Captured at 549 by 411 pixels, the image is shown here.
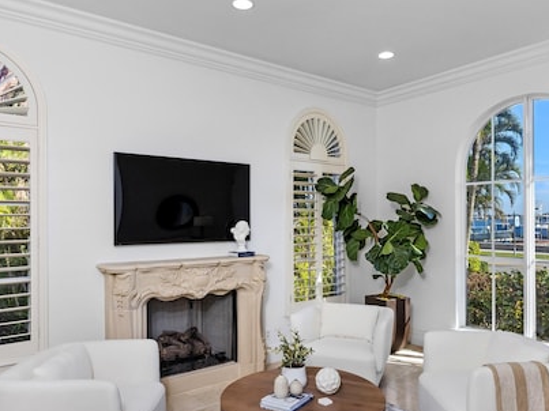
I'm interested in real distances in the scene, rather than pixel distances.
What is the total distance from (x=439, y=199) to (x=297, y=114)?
76.9 inches

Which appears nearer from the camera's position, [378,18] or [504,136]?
[378,18]

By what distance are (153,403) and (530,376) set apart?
2.26 meters

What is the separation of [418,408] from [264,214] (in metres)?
2.45

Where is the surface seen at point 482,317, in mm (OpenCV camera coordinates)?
(2338, 1261, 4942)

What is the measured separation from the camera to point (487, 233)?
4981 mm

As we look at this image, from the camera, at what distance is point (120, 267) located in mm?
3713

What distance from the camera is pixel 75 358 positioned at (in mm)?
2972

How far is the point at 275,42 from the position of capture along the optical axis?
4.36 meters

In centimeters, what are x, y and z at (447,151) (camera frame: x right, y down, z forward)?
(203, -62, 524)

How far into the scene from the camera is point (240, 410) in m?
2.68

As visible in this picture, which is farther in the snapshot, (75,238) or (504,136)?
(504,136)

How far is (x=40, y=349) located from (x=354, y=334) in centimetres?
267

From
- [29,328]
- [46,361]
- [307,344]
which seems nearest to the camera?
[46,361]

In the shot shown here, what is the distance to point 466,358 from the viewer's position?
3308 mm

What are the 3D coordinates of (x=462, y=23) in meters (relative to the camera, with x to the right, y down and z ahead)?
(1.62, -1.56, 3.88)

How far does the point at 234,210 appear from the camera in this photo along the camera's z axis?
4.65m

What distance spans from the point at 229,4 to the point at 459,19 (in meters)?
1.92

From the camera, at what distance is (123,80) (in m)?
4.06

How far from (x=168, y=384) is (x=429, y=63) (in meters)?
4.14

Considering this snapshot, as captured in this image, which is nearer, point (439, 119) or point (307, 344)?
point (307, 344)

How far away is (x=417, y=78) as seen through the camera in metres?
5.35

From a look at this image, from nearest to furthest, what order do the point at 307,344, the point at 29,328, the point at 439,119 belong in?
the point at 29,328 → the point at 307,344 → the point at 439,119
